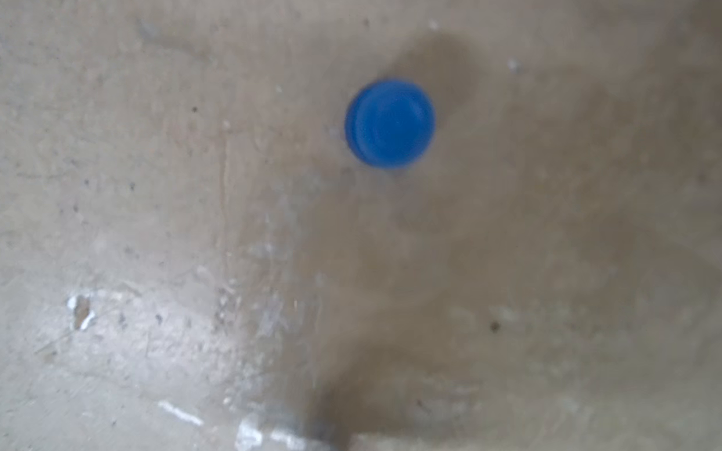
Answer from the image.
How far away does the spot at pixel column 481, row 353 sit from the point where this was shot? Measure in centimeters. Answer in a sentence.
Seen from the camera, the spot at pixel column 481, row 353 lies at a depth of 10.2 cm.

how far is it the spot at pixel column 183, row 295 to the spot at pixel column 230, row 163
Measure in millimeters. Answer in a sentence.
The segment joining the spot at pixel column 183, row 295 and the spot at pixel column 230, row 163 has a length of 33 mm.

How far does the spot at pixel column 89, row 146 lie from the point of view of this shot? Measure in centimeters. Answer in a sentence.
From where the picture was taken, the spot at pixel column 89, row 146 is about 8.3 cm away.

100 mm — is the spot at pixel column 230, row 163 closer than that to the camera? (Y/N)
Y

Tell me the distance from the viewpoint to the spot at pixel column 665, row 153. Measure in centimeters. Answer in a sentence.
Along the camera's viewing axis, the spot at pixel column 665, row 153 is 9.6 cm out.

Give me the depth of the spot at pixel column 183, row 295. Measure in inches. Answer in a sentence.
The camera is separated from the spot at pixel column 183, row 295 by 3.6 in.

